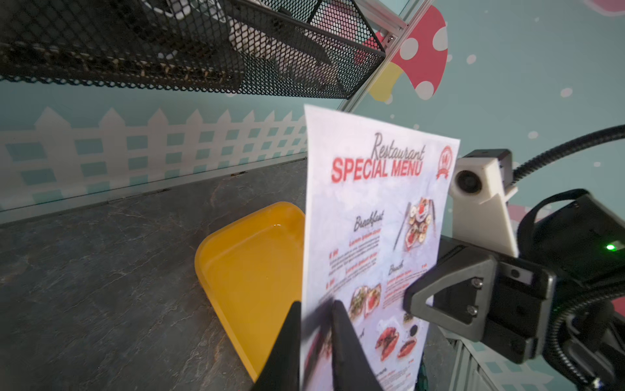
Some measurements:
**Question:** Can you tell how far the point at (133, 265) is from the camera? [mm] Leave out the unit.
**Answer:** 356

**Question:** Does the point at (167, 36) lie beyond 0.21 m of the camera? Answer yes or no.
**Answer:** no

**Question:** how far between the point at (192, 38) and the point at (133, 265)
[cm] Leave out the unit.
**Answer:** 36

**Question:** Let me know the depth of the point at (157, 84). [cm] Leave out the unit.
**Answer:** 16

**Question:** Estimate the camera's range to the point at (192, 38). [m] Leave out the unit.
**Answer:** 0.16

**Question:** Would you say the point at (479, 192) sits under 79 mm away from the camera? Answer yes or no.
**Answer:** no

